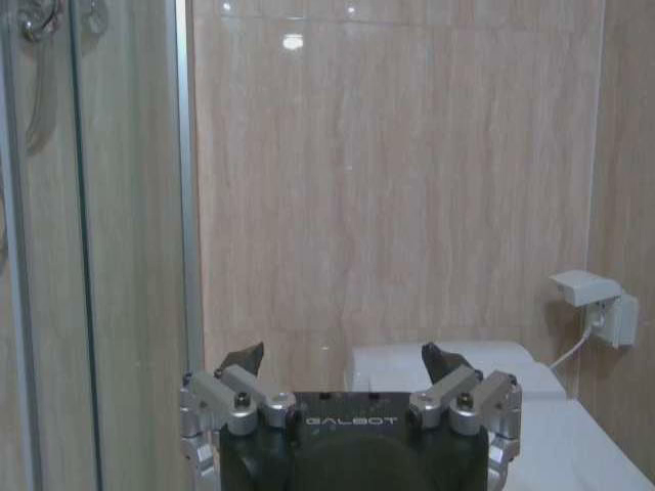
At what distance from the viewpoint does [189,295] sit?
801 mm

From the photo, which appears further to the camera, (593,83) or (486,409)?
(593,83)

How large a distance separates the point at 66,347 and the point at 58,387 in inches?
2.79

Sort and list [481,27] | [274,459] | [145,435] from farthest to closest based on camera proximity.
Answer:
[481,27] > [145,435] > [274,459]

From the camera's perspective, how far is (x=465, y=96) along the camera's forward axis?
2.760 feet

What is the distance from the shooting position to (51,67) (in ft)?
2.475

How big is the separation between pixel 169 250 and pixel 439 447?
2.608 feet

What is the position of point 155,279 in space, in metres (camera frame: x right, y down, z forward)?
(-0.425, 0.052, 0.799)

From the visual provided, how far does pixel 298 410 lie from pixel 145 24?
860mm

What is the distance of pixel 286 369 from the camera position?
2.845 feet

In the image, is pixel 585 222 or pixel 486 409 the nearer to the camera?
pixel 486 409

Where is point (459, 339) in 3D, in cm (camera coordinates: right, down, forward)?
(34.5, 17.9, 89.9)

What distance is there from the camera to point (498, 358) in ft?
2.447

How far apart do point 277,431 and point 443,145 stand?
82.0 centimetres

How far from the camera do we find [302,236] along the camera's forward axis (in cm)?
83.8

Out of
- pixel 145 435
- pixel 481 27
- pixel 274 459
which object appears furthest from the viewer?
pixel 481 27

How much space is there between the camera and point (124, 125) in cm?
77.3

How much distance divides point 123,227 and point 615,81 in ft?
4.065

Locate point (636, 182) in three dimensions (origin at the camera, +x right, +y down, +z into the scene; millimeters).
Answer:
(714, -120, 775)

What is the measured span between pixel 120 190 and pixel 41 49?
0.274 metres

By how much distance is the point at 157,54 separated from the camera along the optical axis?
75.9cm

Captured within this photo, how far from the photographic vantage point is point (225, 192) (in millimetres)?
813

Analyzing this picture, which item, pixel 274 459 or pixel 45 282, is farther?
pixel 45 282
